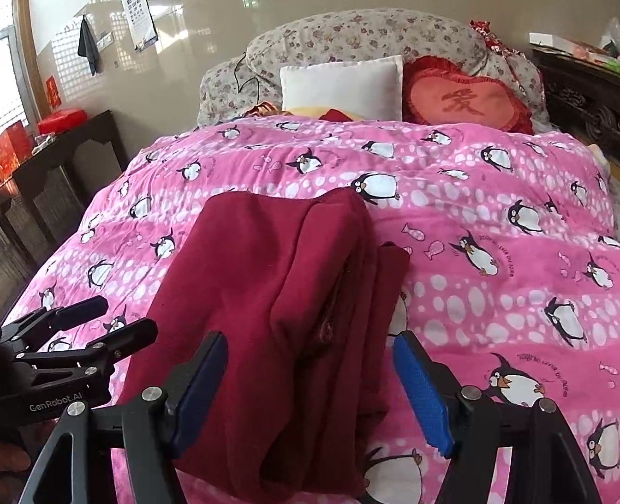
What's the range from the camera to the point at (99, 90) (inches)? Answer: Around 51 inches.
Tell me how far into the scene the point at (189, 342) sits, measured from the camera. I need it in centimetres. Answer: About 19 centimetres.
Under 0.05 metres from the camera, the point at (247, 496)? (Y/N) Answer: N
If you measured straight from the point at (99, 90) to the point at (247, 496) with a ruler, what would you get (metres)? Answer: They're about 2.21 metres apart.
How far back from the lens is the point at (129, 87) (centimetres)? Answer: The camera is 129 centimetres from the point at (129, 87).
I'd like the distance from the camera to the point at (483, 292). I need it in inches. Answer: It's about 9 inches away.
